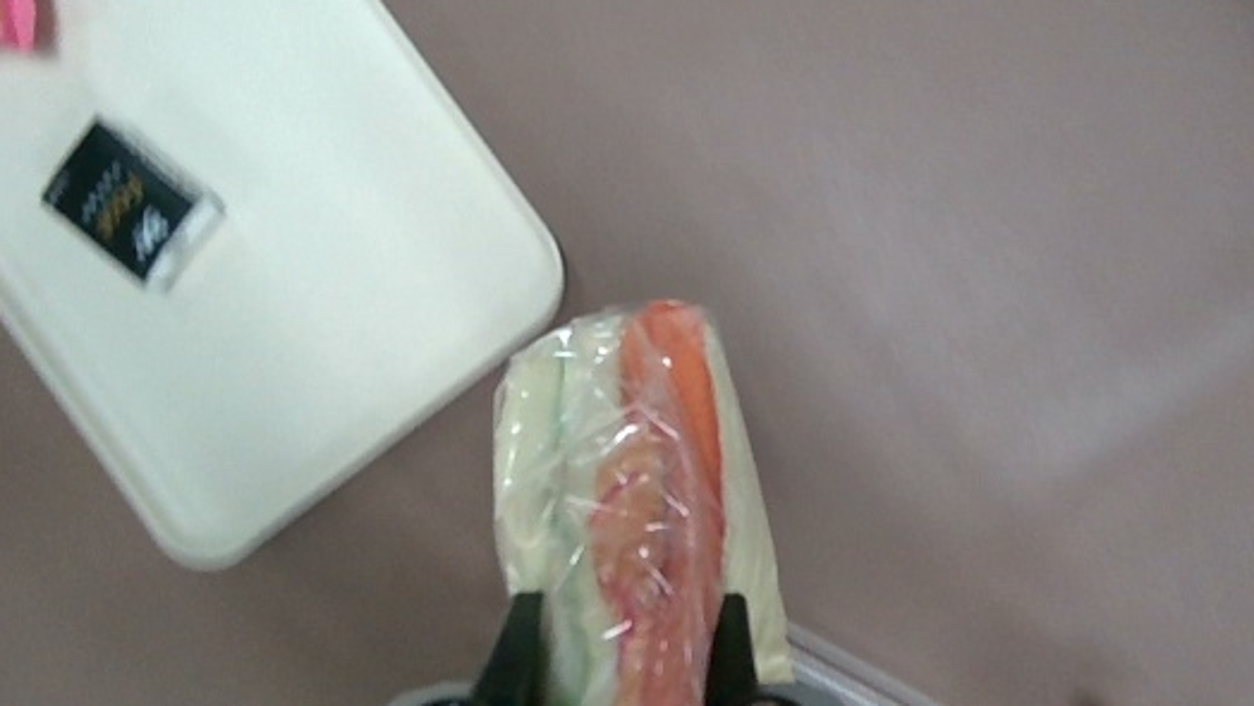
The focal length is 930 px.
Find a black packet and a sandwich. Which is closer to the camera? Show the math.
Black packet: at (132, 199), depth ~ 46.2 cm
Sandwich: at (632, 510), depth ~ 15.9 cm
Compare the depths: 15.9 < 46.2
Answer: sandwich
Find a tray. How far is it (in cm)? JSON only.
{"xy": [396, 369], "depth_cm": 47.7}
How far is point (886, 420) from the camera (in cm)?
45.6
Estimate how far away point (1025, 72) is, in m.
0.444
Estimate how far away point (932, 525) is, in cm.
45.5
